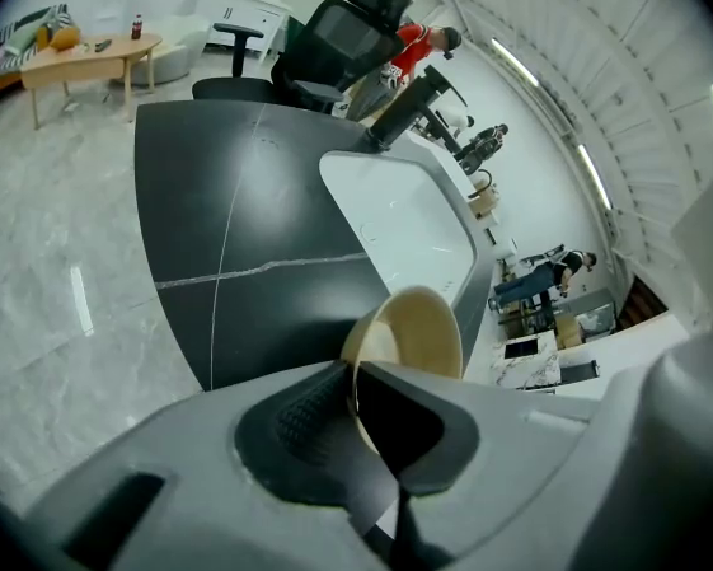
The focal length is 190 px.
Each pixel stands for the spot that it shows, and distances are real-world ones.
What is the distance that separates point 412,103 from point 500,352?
2.580 meters

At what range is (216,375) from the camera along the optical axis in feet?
0.331

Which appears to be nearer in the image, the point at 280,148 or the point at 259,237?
the point at 259,237

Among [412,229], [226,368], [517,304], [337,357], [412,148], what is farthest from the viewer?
[517,304]

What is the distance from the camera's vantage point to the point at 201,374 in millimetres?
96

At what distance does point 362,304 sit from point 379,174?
0.260m

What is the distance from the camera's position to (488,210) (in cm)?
337.0

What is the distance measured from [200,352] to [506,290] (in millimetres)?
3412

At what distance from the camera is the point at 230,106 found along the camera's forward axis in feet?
0.484

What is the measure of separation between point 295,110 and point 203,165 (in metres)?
0.190

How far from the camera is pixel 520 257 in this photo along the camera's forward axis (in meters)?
3.578

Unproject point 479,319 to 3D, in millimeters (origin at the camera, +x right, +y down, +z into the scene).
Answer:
(238, 70, 337)

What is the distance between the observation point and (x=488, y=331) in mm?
2220

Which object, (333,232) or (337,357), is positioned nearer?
(337,357)

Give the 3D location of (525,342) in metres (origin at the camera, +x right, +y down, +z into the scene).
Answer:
(1.937, 0.704, 1.784)

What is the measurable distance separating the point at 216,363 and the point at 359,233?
0.620ft

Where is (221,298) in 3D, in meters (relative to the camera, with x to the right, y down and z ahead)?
(-0.091, 0.010, 0.115)

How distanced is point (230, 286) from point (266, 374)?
0.215ft

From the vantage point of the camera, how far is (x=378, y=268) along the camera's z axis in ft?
0.731

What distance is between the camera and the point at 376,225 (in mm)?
256

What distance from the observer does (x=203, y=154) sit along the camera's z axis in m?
0.123

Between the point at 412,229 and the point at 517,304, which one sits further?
the point at 517,304

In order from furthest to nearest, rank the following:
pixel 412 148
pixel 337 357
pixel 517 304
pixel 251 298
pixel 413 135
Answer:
pixel 517 304, pixel 413 135, pixel 412 148, pixel 337 357, pixel 251 298
